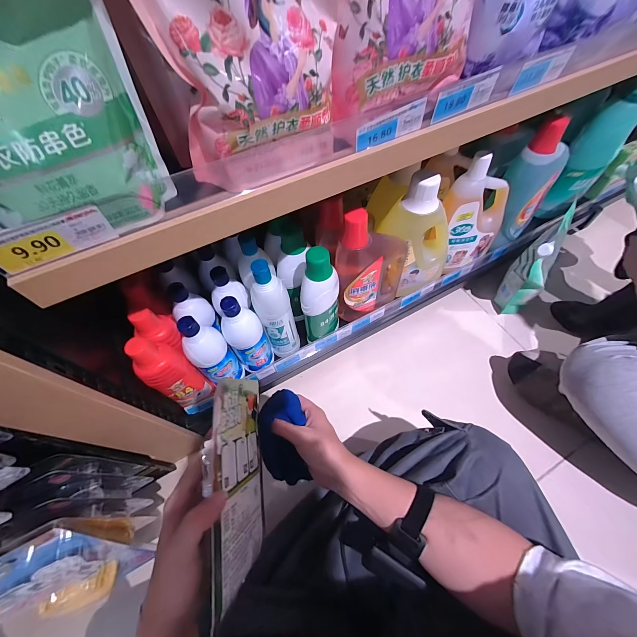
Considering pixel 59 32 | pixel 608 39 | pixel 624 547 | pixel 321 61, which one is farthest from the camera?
pixel 624 547

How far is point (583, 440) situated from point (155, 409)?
31.73 inches

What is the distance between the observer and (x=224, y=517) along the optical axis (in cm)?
27.7

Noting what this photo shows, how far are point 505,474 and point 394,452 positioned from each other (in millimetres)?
145

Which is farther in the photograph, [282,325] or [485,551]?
[282,325]

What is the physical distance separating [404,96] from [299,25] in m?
0.130

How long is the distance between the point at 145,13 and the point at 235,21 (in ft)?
0.200

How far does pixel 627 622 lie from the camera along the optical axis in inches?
8.87

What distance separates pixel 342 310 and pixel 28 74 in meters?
0.539

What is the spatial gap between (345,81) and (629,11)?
44.3 cm

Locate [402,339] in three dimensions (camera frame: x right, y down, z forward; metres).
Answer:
(0.219, 0.054, 0.769)

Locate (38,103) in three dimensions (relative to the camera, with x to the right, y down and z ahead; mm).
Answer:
(-203, -156, 213)

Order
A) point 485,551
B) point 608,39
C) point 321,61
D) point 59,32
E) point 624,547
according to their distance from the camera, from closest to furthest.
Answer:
point 59,32, point 321,61, point 485,551, point 608,39, point 624,547

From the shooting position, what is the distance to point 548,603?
262 millimetres

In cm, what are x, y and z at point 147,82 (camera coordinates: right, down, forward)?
(-16.1, -22.3, 27.7)

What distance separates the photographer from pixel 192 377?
20.34 inches

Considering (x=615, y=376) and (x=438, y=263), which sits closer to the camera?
(x=615, y=376)

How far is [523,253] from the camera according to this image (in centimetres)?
74.4

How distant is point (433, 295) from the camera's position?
28.87 inches

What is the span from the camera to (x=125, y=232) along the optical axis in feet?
0.957

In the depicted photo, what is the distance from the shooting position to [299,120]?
28.3cm

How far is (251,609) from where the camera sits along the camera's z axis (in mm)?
417

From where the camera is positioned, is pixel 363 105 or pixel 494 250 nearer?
pixel 363 105
